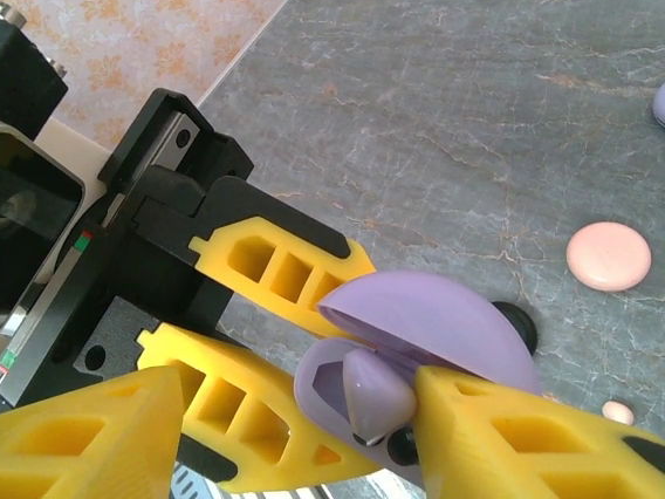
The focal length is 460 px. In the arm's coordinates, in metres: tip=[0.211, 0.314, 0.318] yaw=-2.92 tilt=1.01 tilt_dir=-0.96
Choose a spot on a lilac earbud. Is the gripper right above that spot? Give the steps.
Lilac earbud: at (379, 400)
Where the gripper would land: (311, 388)
Error right in the image ~ 0.018 m
Error up in the image ~ -0.003 m
Image right, in the arm's axes = (cos(yaw), sin(yaw)) = (cos(-2.92), sin(-2.92)) = (-0.976, -0.220)
Image up, in the arm's axes = (-sin(yaw), cos(yaw)) = (0.220, -0.976)
Move = error right * image right + error up * image up = 0.018 * (-0.976, -0.220) + (-0.003) * (0.220, -0.976) = (-0.018, -0.001) m
Goal = tip + move = (0.211, 0.314) + (-0.018, -0.001) = (0.193, 0.313) m
Distance to move = sqrt((-0.018)**2 + (-0.001)**2) = 0.018 m
Lined up (within 0.02 m)? 0.018 < 0.02, so yes
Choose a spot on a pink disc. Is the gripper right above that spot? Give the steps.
Pink disc: at (609, 255)
Where the gripper would land: (311, 388)
Error right in the image ~ 0.083 m
Error up in the image ~ 0.102 m
Image right, in the arm's axes = (cos(yaw), sin(yaw)) = (cos(-2.92), sin(-2.92)) = (-0.976, -0.220)
Image up, in the arm's axes = (-sin(yaw), cos(yaw)) = (0.220, -0.976)
Move = error right * image right + error up * image up = 0.083 * (-0.976, -0.220) + 0.102 * (0.220, -0.976) = (-0.059, -0.118) m
Goal = tip + move = (0.211, 0.314) + (-0.059, -0.118) = (0.152, 0.196) m
Distance to move = sqrt((-0.059)**2 + (-0.118)**2) = 0.132 m
Lined up (within 0.02 m)? 0.132 >= 0.02, so no
